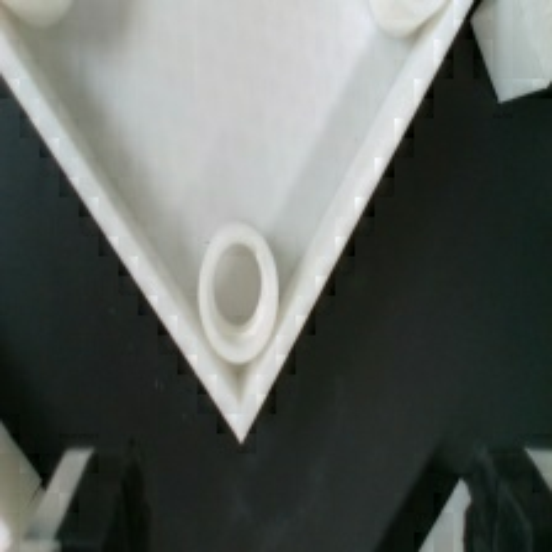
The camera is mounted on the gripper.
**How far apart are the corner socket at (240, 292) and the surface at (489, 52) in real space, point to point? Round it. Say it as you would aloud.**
six inches

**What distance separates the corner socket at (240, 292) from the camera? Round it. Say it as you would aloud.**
seven inches

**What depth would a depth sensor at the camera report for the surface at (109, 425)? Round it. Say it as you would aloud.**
seven inches

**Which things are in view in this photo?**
A white panel with raised edges and ring-like sockets, other white pieces near the edges, and a dark surface are in view.

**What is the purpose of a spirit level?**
A spirit level shows whether a surface is perfectly horizontal or vertical.

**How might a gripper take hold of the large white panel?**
Pinch its raised edge gently.

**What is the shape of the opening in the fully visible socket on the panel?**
Round, appearing oval here.

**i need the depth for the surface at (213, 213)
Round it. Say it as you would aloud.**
seven inches

